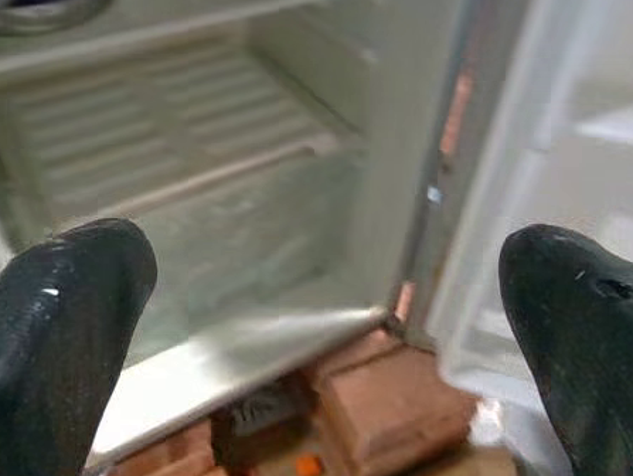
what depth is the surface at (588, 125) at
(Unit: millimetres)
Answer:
448mm
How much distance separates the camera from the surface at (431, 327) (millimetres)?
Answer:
669mm
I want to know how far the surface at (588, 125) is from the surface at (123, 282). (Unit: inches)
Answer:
17.4in
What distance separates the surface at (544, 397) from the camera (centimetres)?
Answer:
9.1cm
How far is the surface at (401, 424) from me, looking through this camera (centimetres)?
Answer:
76.7cm
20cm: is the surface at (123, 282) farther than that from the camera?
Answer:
no
